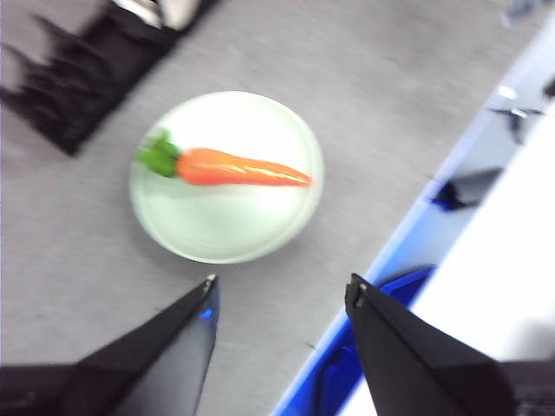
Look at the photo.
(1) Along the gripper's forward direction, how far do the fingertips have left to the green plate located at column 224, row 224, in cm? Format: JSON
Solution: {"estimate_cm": 27.6}
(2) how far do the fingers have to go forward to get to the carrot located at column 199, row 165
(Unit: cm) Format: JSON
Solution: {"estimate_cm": 28.4}
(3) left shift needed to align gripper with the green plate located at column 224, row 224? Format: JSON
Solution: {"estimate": true}
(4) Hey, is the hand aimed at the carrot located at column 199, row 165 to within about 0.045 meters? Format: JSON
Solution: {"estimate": false}
